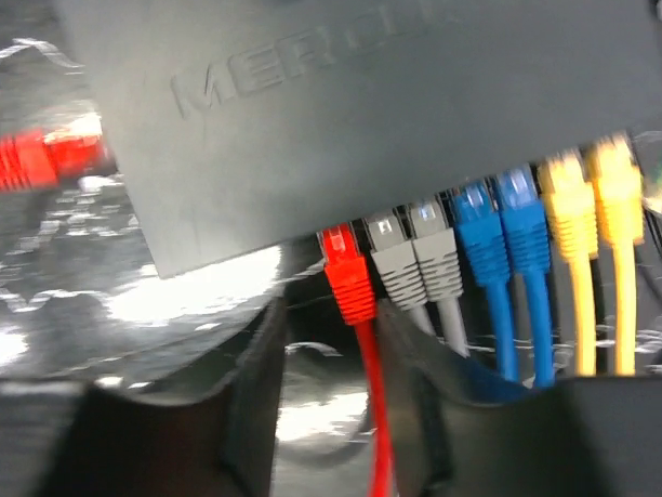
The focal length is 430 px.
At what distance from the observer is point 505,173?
0.130 meters

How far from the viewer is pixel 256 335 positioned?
0.348 feet

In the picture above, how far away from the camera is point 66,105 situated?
150 mm

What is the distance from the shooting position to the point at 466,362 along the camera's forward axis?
0.089 meters

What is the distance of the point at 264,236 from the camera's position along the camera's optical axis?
129 millimetres

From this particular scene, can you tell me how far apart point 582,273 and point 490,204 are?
0.128ft

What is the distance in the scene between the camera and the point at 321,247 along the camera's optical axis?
0.142m

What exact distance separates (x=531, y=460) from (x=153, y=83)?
12.9 cm

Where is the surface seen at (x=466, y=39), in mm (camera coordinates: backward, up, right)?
(-119, 59, 38)

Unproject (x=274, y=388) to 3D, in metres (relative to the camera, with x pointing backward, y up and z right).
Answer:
(-0.114, -0.038, -0.015)

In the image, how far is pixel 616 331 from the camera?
0.147 metres

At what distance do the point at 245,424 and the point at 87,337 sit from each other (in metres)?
0.113

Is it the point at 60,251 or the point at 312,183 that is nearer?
the point at 312,183

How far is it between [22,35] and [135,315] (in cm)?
10.5

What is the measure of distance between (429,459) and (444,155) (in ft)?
0.280

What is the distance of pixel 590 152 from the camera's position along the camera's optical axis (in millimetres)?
131

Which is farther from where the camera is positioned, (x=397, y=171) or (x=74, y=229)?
(x=74, y=229)

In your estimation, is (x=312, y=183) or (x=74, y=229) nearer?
(x=312, y=183)

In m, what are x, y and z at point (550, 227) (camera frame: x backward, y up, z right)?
(-0.143, 0.007, 0.075)

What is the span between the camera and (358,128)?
0.124 m

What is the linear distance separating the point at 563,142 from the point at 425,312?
69 mm
